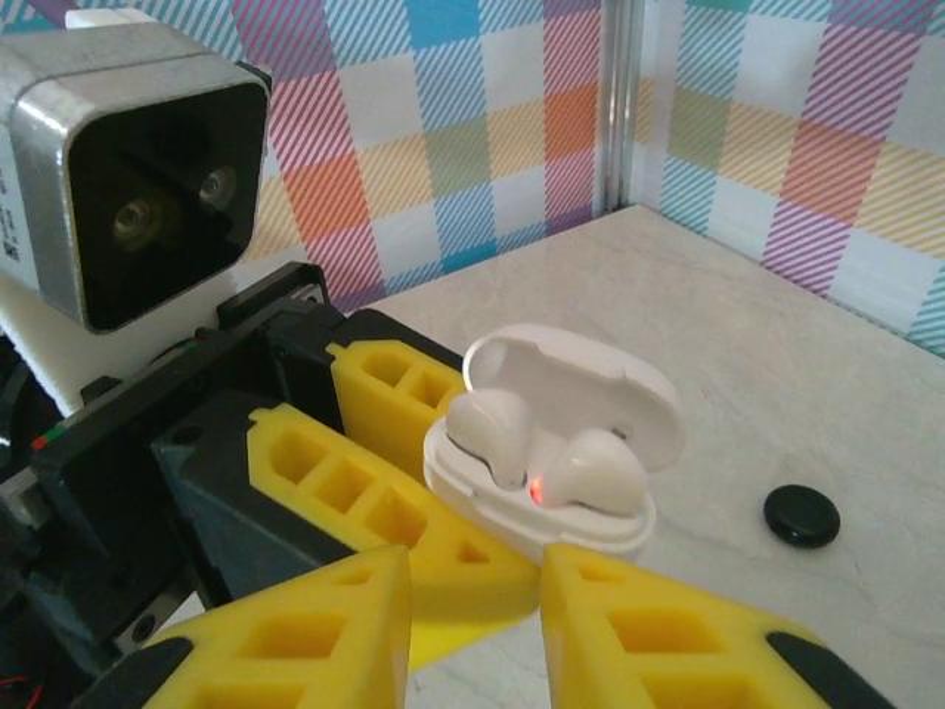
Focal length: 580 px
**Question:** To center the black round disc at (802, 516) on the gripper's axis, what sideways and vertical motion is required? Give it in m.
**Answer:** Go 0.238 m to the right and 0.211 m down.

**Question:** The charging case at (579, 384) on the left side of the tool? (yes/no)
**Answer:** no

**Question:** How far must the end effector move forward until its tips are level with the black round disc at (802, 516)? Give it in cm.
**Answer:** About 25.2 cm along the axis.

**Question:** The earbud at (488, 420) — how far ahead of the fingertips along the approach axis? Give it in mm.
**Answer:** The earbud at (488, 420): 20 mm.

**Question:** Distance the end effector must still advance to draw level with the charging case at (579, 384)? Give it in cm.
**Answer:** I'd say 2.5 cm.

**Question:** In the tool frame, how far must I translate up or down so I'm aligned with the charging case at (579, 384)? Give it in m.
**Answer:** In the gripper's frame, the vertical correction needed to align with the charging case at (579, 384) is 0.021 m up.

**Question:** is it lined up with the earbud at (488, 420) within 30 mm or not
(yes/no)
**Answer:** yes

